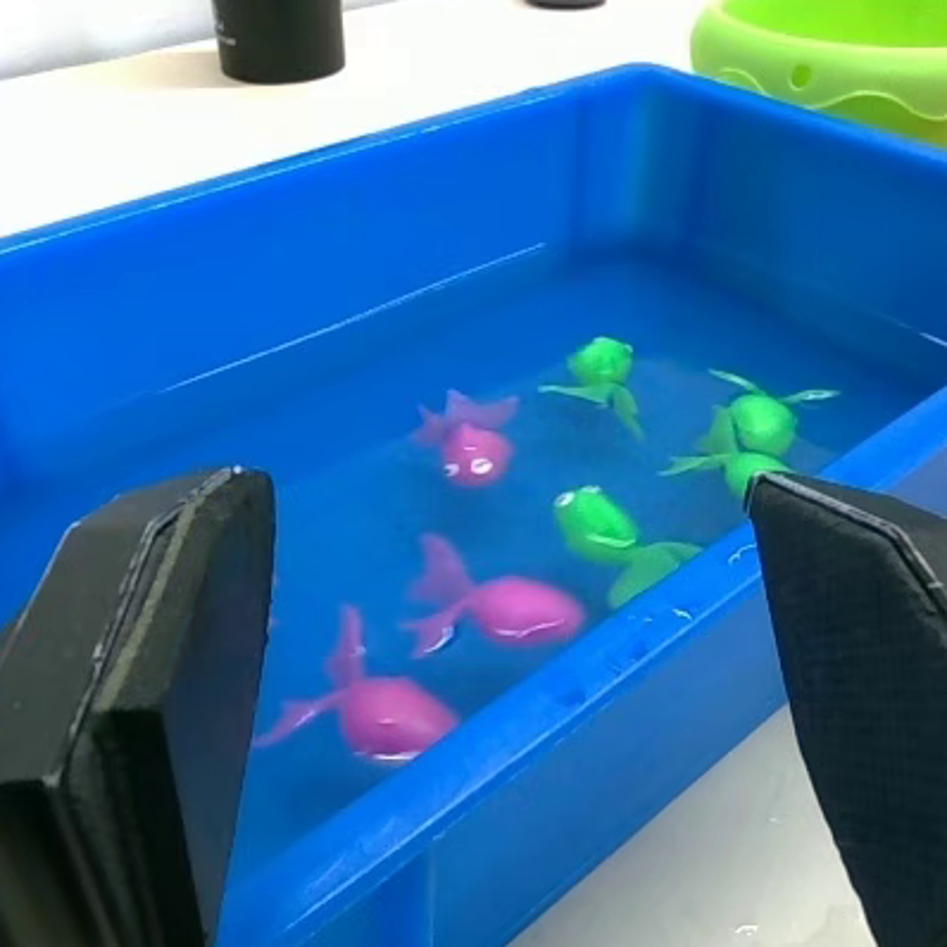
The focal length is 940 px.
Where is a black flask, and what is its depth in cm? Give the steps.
Pixel: (274, 20)
Opposite edges: (215, 29), (341, 22)
Size in pixels = sqrt((341 - 215)**2 + (29 - 22)**2) = 126 px
Real size ~ 8.1 cm
Depth = focal length * real size / size in pixels = 940 * 8.1 / 126 = 60.4 cm
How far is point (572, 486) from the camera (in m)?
0.25
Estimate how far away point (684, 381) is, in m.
0.29
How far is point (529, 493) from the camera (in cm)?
25.0
